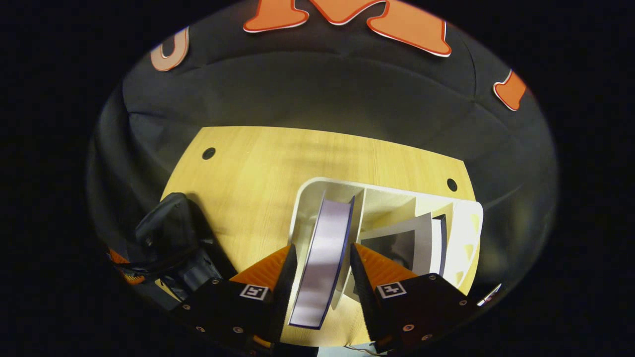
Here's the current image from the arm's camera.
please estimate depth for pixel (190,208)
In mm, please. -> 271 mm
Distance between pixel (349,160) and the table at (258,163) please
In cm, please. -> 25.1 cm
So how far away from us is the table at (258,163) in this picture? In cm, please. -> 41.4 cm
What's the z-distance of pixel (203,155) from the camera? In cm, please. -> 43.6 cm
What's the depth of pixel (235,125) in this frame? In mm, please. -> 485 mm
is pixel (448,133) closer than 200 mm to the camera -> No
